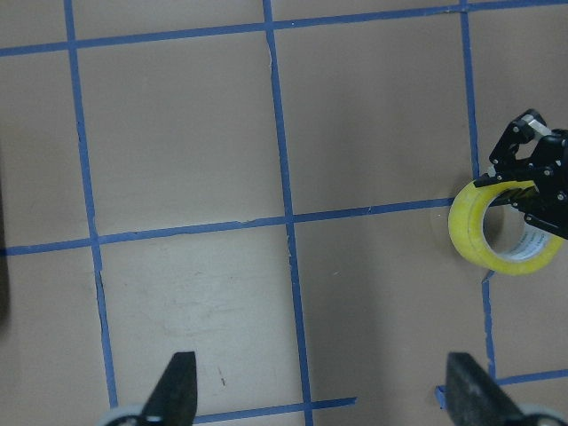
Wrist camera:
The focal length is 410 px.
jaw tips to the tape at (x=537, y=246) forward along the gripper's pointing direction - 31.1 centimeters
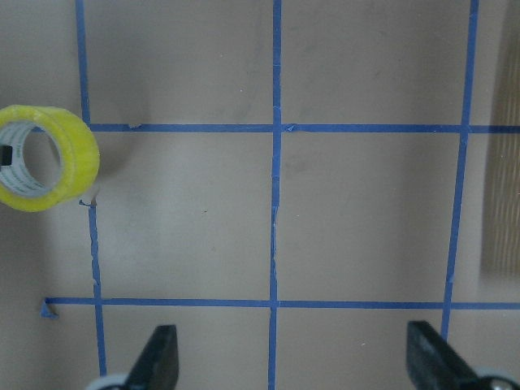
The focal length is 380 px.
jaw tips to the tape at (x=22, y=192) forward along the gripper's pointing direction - 25.1 centimeters
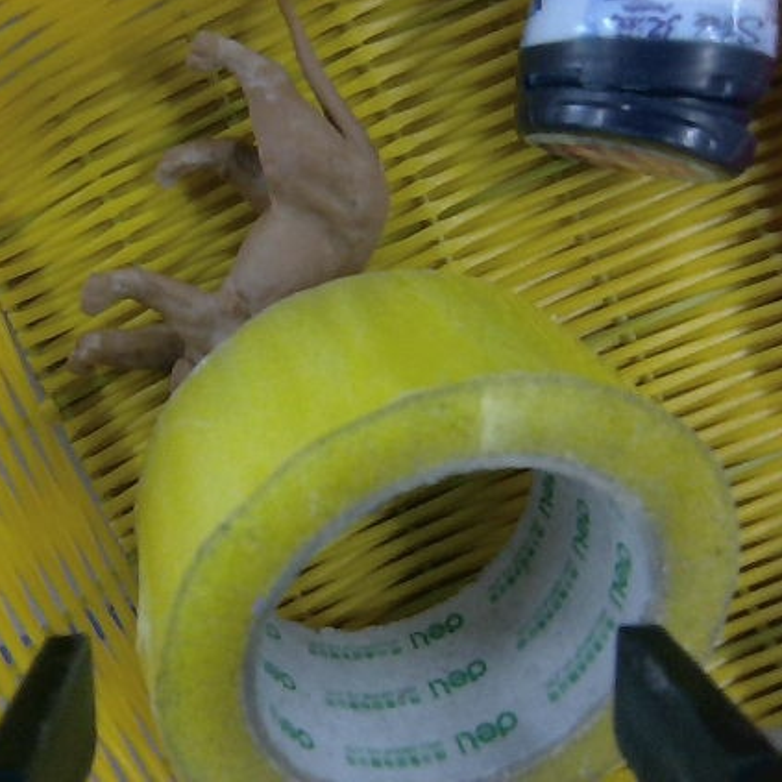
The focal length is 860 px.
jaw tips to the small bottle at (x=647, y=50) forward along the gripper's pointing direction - 1.2 centimeters
